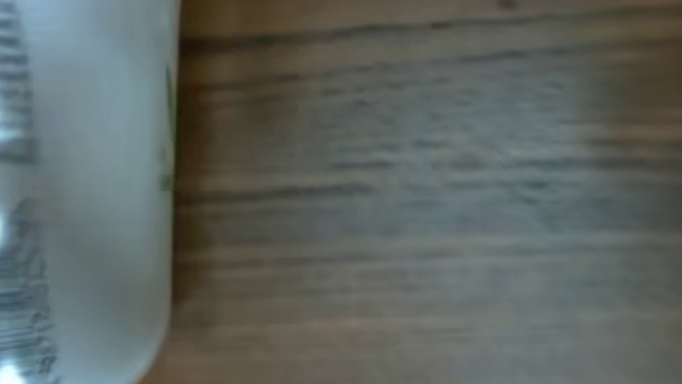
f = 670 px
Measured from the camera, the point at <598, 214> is 11.3 centimetres away.
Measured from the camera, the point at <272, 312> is 14.0 centimetres away.
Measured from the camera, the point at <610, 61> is 9.6 centimetres away.
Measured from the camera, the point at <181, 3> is 10.2 centimetres away.
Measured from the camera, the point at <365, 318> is 13.7 centimetres away.
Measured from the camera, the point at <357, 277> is 13.0 centimetres away.
